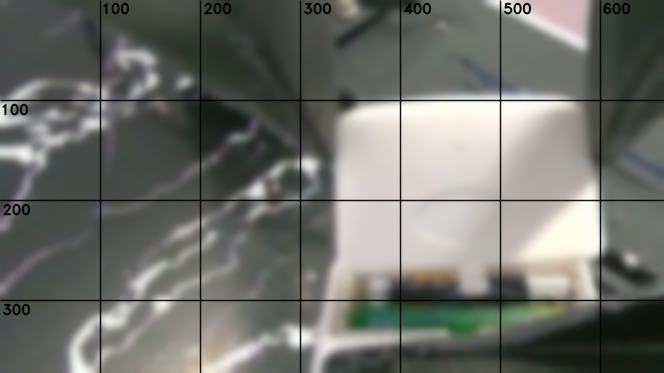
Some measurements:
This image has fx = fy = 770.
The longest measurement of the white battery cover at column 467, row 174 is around 4.9 cm.
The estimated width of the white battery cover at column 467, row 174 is 3.4 cm.
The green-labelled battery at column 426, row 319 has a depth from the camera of 14.2 cm.
